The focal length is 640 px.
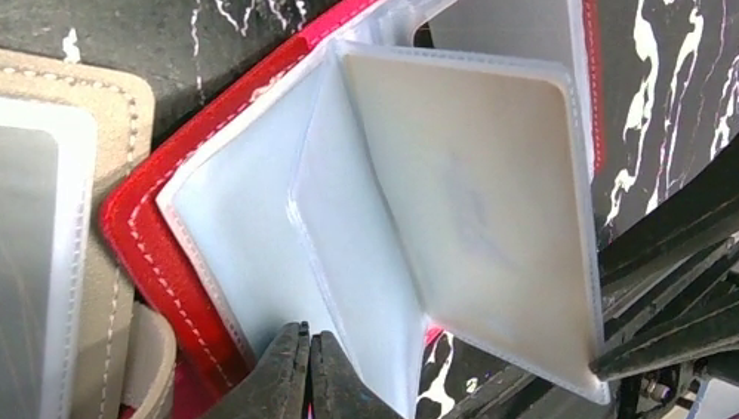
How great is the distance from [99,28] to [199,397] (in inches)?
2.86

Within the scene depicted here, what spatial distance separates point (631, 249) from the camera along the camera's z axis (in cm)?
13.4

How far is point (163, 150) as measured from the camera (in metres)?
0.112

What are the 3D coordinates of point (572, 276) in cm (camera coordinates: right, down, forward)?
(4.1, 1.4, 13.1)

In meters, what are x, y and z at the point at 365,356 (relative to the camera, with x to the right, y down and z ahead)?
(-0.001, 0.038, 0.162)

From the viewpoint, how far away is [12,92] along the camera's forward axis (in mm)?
94

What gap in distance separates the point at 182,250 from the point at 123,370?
2.6 centimetres

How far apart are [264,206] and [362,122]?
0.031m

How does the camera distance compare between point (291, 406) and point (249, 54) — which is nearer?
point (291, 406)

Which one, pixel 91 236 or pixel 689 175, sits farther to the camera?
pixel 689 175

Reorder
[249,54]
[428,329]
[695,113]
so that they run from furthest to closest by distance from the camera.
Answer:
[695,113] > [428,329] > [249,54]

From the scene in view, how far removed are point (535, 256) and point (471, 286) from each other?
2.6cm

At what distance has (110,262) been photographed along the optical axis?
0.360 ft

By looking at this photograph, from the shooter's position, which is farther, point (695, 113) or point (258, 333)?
point (695, 113)

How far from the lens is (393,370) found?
0.173m

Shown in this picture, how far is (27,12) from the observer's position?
9.7cm

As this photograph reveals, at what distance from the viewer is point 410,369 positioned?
0.182 metres

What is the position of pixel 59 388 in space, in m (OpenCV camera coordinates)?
(-0.054, 0.031, 0.106)

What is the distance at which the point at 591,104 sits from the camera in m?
0.231

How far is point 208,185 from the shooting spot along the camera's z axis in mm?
120

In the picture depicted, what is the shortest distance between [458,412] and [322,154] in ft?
0.419

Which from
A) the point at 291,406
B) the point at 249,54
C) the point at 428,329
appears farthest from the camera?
the point at 428,329

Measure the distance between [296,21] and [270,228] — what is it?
0.141 ft
